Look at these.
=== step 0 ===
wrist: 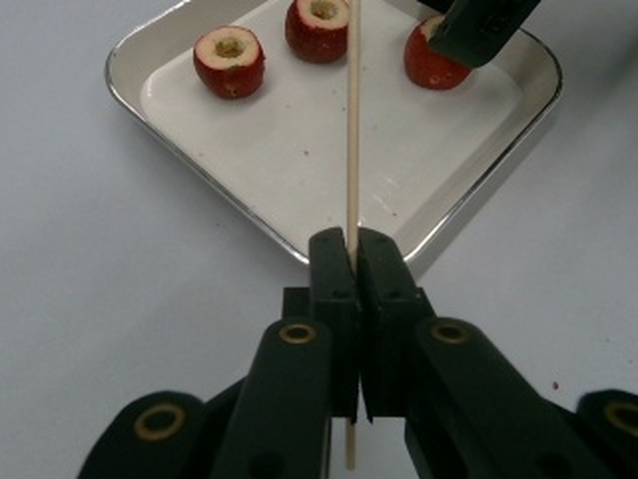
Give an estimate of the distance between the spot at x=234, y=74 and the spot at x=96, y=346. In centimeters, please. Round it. Straight line: 11 cm.
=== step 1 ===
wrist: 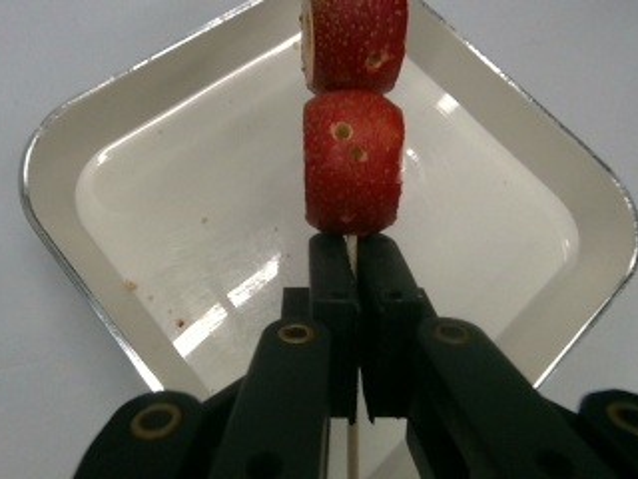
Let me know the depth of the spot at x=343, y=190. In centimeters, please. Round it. That's 9 cm.
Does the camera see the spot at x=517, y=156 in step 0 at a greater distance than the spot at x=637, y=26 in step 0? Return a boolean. false
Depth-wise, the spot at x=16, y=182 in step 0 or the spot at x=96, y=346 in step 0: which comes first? The spot at x=96, y=346 in step 0, it seems.
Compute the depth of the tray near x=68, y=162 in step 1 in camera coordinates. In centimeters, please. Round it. Close to 13 cm.
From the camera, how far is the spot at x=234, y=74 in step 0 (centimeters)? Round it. About 17 cm.
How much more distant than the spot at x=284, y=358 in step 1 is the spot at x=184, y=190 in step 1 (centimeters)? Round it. Something like 7 cm.
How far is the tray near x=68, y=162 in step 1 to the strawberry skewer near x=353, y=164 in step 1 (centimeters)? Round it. Approximately 10 cm.
